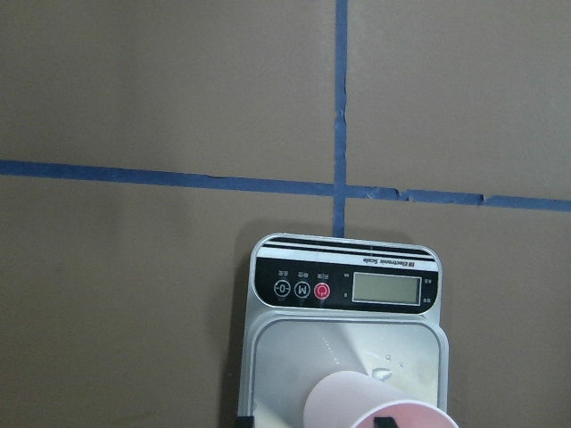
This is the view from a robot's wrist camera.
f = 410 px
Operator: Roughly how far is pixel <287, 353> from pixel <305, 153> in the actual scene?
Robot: 16.3 cm
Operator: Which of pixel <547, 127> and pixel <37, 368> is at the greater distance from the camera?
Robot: pixel <547, 127>
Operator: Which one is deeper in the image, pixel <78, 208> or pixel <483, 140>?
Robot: pixel <483, 140>
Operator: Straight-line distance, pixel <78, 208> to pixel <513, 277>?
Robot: 37.4 cm
